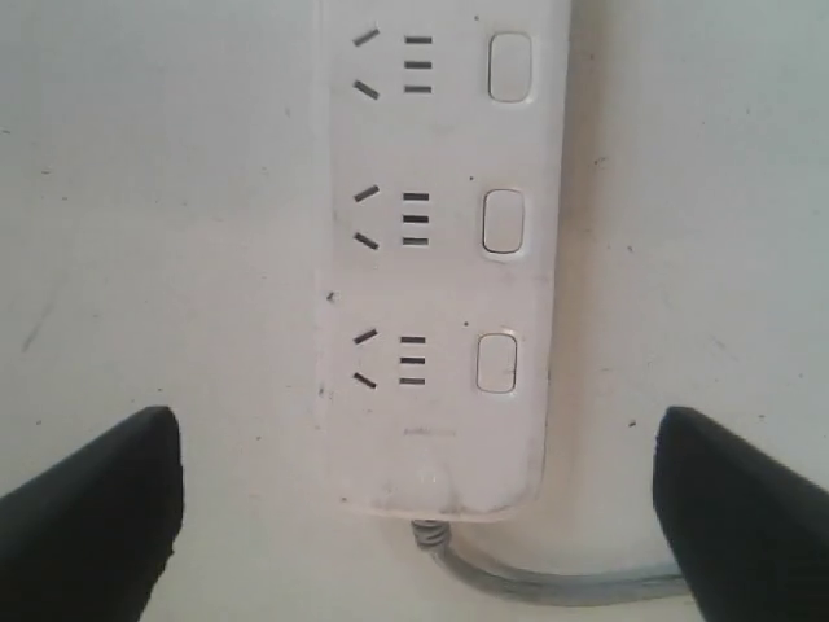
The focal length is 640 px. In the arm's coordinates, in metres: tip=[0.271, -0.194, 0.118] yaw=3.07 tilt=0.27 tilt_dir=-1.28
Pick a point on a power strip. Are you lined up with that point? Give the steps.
Power strip: at (441, 429)
Spot straight below the gripper: (439, 368)
Error right in the image ≈ 0.000 m
Error up in the image ≈ -0.018 m
Image right, in the arm's axes = (cos(yaw), sin(yaw)) = (cos(3.07), sin(3.07)) = (-0.997, 0.072)
Image up, in the arm's axes = (-sin(yaw), cos(yaw)) = (-0.072, -0.997)
Move = error right · image right + error up · image up = 0.000 · (-0.997, 0.072) + (-0.018) · (-0.072, -0.997) = (0.001, 0.018) m
New position = tip + move = (0.271, -0.194) + (0.001, 0.018) = (0.272, -0.176) m
Distance to move = √(0.001² + 0.018²) = 0.018 m
Lined up (within 0.02 m)? 0.018 < 0.02, so yes
